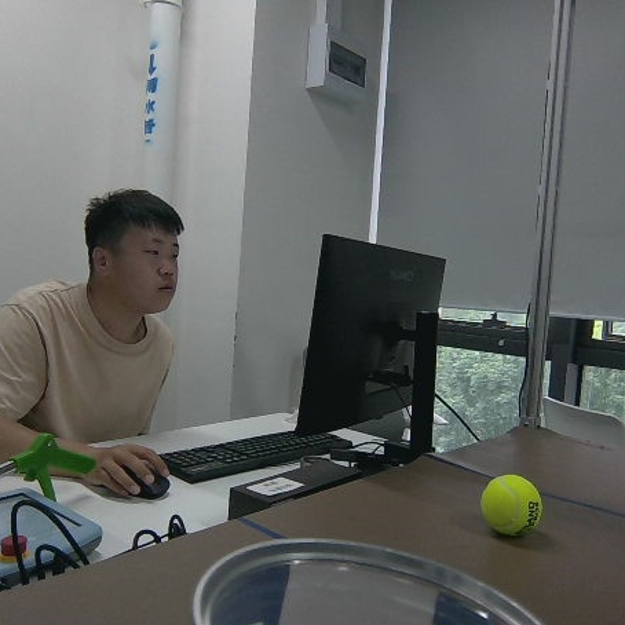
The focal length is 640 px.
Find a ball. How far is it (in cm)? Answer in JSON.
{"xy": [510, 499], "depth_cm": 72.0}
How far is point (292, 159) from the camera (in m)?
2.499
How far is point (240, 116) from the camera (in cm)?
233.7
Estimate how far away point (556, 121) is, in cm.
126.0
